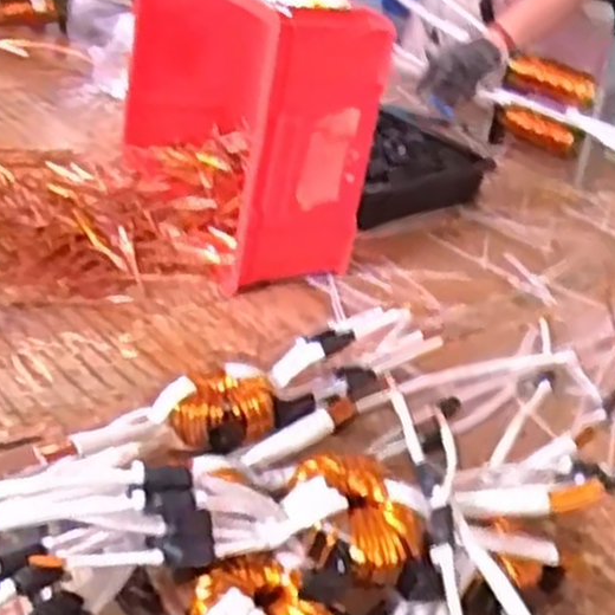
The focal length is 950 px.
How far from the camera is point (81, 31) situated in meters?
1.739

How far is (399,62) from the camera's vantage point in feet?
4.993

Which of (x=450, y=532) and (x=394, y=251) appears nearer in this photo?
(x=450, y=532)

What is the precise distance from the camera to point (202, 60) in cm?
130.9

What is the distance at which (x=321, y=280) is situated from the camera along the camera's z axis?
3.430ft

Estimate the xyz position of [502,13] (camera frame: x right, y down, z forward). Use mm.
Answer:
(312, -472, 1490)

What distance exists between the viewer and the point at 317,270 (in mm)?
1043

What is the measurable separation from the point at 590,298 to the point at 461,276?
0.144 meters

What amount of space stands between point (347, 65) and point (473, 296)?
12.10 inches

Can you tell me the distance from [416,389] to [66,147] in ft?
2.230

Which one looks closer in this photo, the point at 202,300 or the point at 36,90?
the point at 202,300

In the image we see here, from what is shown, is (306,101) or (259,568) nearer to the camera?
(259,568)

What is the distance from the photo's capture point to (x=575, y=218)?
1.295 meters

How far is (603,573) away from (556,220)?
0.631 meters

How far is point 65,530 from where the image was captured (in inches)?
23.85

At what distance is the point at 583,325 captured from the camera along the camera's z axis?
102.3 centimetres

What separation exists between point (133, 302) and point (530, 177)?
2.301 ft

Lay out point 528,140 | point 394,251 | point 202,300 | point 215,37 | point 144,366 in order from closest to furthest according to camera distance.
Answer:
point 144,366 → point 202,300 → point 394,251 → point 215,37 → point 528,140

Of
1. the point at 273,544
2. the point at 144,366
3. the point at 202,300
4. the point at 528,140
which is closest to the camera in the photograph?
the point at 273,544

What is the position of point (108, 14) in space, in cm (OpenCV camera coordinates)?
(-37.4, -55.0, 173.3)

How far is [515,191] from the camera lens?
137.0 cm

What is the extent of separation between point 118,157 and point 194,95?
0.167m

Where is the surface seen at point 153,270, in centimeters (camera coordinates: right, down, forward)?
(-16.5, -4.1, 101.4)
